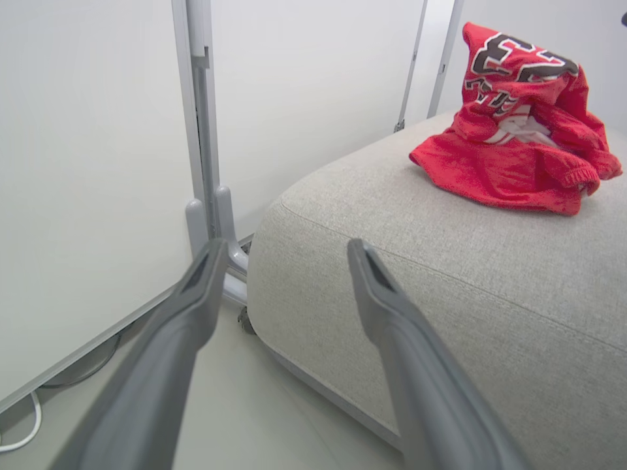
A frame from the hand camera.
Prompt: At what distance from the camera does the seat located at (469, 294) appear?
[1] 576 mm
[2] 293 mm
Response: [2] 293 mm

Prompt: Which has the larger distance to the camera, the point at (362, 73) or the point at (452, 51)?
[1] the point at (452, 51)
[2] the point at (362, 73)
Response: [1] the point at (452, 51)

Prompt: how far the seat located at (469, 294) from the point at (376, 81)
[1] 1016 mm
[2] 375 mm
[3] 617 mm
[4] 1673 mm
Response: [1] 1016 mm

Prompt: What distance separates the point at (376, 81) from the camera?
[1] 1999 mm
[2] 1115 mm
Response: [2] 1115 mm

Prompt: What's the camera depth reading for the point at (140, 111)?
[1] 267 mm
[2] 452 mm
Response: [2] 452 mm

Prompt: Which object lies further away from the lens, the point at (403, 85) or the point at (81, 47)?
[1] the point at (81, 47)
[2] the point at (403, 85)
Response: [2] the point at (403, 85)

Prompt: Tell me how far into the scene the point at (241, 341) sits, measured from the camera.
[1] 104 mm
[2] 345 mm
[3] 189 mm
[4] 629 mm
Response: [4] 629 mm

